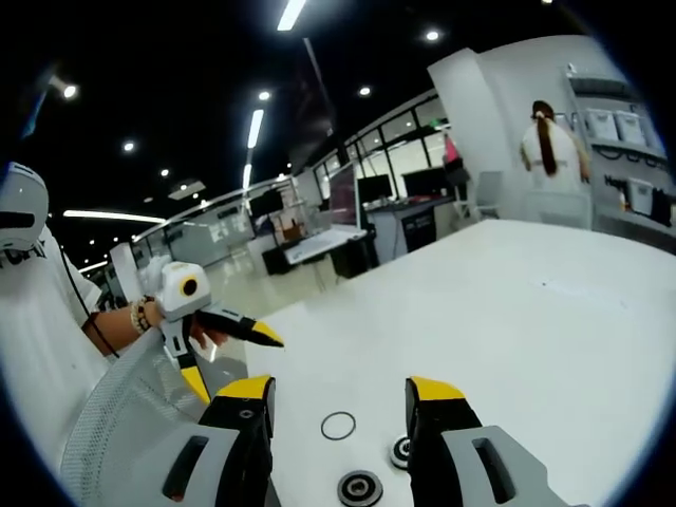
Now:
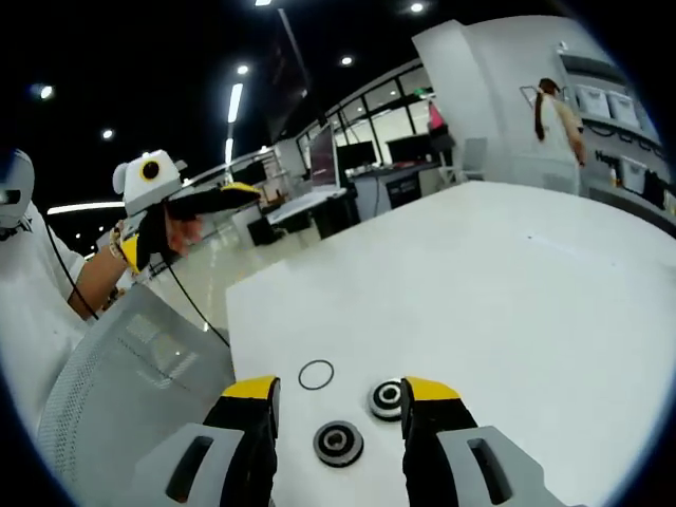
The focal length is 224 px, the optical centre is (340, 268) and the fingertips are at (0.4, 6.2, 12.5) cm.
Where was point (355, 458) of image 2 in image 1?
[376, 501]
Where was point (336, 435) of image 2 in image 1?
[359, 483]
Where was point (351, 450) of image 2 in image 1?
[372, 495]
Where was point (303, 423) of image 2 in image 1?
[326, 470]
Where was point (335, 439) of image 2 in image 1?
[358, 487]
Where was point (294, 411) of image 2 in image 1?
[316, 459]
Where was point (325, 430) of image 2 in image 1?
[349, 478]
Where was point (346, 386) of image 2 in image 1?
[368, 437]
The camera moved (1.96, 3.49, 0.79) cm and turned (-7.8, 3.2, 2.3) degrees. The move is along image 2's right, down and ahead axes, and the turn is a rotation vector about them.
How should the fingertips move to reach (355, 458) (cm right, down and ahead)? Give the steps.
Match in image 1: (376, 501)
Lens distortion: too large to triangulate
Depth ≈ 13.6 cm
Right of the camera ≈ 1.3 cm
Down from the camera ≈ 15.8 cm
From the fingertips = (right, down, depth) − fingertips = (1.3, 15.8, 13.6) − (0.4, 6.2, 12.5) = (0.9, 9.6, 1.1) cm
Between the fingers? no
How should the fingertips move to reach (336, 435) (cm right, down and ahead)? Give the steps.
Match in image 1: (359, 483)
Lens distortion: too large to triangulate
Depth ≈ 14.7 cm
Right of the camera ≈ -0.4 cm
Down from the camera ≈ 13.7 cm
From the fingertips = (right, down, depth) − fingertips = (-0.4, 13.7, 14.7) − (0.4, 6.2, 12.5) = (-0.8, 7.5, 2.2) cm
Between the fingers? no
